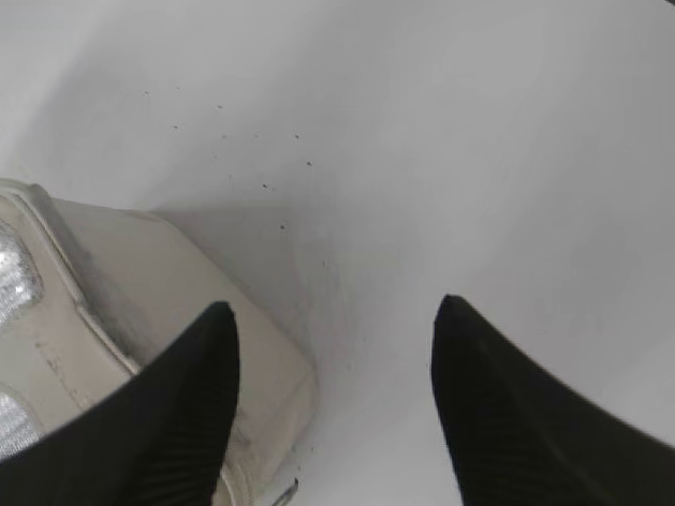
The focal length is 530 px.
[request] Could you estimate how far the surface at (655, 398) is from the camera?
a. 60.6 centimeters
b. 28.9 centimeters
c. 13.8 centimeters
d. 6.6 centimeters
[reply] b. 28.9 centimeters
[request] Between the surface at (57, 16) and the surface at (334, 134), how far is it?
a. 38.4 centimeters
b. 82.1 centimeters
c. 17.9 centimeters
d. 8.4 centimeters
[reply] c. 17.9 centimeters
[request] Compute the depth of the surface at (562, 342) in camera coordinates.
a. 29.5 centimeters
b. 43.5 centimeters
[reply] a. 29.5 centimeters
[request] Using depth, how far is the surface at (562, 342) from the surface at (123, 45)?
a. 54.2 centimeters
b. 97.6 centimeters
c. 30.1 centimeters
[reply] c. 30.1 centimeters
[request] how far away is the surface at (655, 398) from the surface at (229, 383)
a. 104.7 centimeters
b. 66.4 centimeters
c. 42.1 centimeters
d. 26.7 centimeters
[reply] d. 26.7 centimeters
